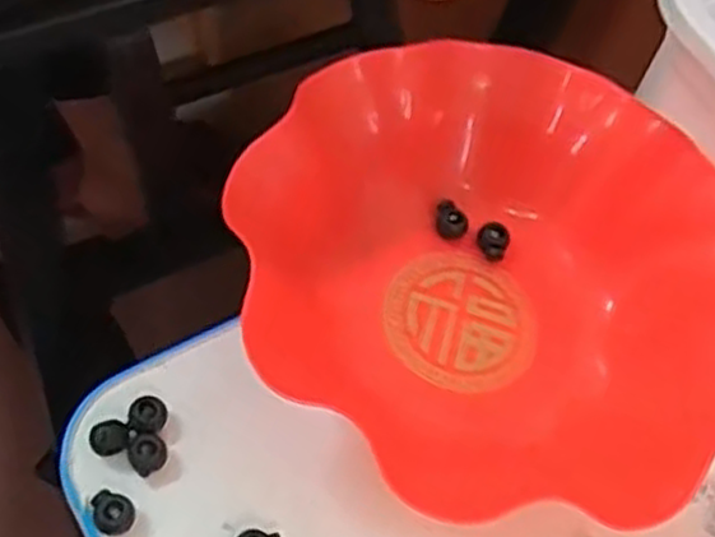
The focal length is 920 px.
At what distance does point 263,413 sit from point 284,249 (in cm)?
7.2

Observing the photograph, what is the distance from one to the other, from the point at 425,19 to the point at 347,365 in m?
0.31

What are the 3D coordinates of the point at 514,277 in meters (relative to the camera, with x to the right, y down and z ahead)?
(0.076, 0.004, 0.446)

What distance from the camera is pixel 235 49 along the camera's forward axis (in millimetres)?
559

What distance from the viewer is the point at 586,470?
0.39 m

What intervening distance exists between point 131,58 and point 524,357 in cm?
27.3

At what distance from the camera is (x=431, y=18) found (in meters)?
0.61

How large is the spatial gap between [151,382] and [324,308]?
8.1 cm

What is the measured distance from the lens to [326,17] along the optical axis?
0.59 meters

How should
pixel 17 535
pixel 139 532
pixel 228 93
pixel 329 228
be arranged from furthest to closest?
pixel 17 535, pixel 228 93, pixel 329 228, pixel 139 532

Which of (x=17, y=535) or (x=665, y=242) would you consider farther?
(x=17, y=535)

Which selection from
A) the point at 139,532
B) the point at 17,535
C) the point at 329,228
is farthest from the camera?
the point at 17,535

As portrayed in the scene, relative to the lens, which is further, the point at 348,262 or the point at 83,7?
the point at 348,262

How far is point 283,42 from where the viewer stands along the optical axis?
1.900 feet

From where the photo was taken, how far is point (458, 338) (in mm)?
428

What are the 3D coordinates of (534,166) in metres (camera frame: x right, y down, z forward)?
(0.085, -0.049, 0.446)

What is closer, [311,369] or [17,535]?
[311,369]

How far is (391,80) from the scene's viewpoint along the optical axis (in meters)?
0.43

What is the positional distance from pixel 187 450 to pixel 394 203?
0.516 feet

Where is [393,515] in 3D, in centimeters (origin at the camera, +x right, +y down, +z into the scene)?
(1.4, 10.0, 36.7)

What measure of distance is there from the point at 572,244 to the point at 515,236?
0.03m

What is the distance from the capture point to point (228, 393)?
15.34 inches

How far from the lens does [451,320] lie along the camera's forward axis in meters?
0.43
